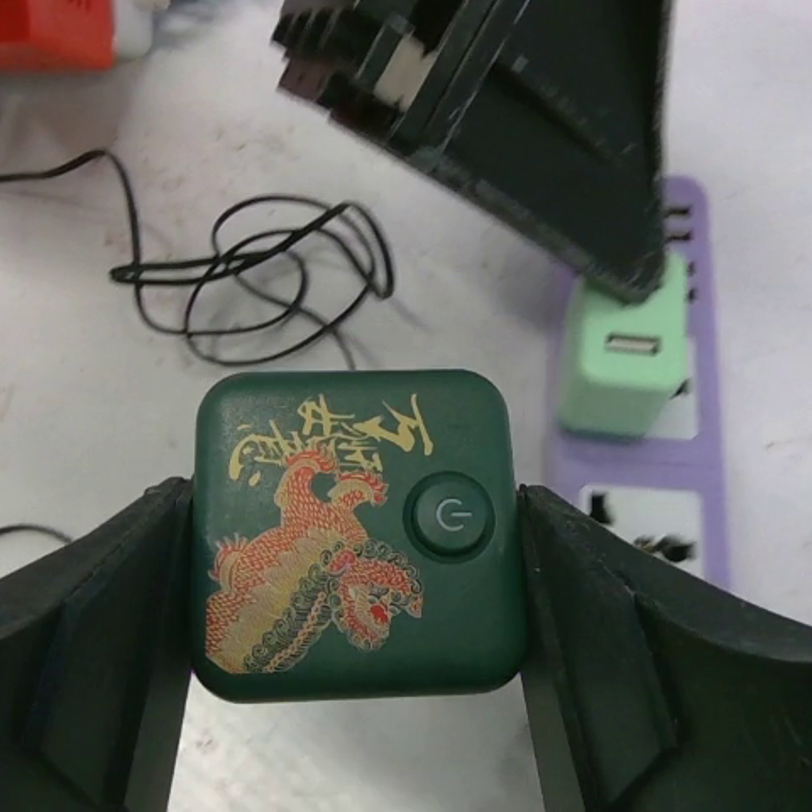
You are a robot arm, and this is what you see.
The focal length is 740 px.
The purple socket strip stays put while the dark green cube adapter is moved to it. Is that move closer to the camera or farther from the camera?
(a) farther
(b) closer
(a)
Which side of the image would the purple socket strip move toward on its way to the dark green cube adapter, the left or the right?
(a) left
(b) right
(a)
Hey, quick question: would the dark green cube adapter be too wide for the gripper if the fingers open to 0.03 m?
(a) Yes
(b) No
(a)
